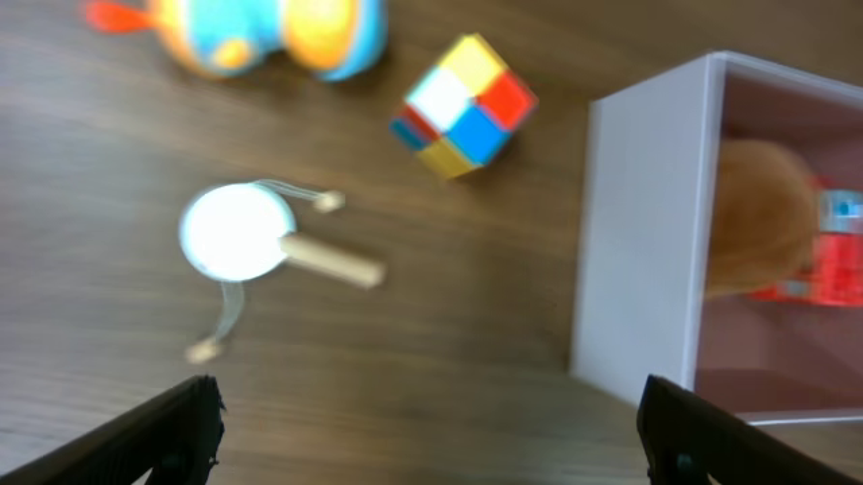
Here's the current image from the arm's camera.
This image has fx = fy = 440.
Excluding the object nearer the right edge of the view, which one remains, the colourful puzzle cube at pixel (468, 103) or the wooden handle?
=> the wooden handle
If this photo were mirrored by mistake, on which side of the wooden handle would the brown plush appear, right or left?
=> left
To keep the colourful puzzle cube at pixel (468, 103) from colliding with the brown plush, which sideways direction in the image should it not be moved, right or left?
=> right
